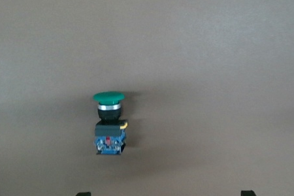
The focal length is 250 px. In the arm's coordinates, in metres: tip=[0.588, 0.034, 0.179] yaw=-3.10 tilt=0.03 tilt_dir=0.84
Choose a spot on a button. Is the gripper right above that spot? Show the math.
Button: at (110, 125)
Going straight down, the gripper lands at: (176, 128)
Gap right in the image ≈ -0.083 m
Gap up in the image ≈ 0.011 m
Image right, in the arm's axes = (cos(yaw), sin(yaw)) = (cos(-3.10), sin(-3.10)) = (-0.999, -0.042)
Image up, in the arm's axes = (-sin(yaw), cos(yaw)) = (0.042, -0.999)
Move = gap right × image right + gap up × image up = -0.083 × (-0.999, -0.042) + 0.011 × (0.042, -0.999) = (0.083, -0.008) m
Target = tip + move = (0.588, 0.034) + (0.083, -0.008) = (0.671, 0.026) m
Distance to move = √(0.083² + (-0.008)²) = 0.083 m
Lined up (within 0.02 m)? 0.083 ≥ 0.02, so no
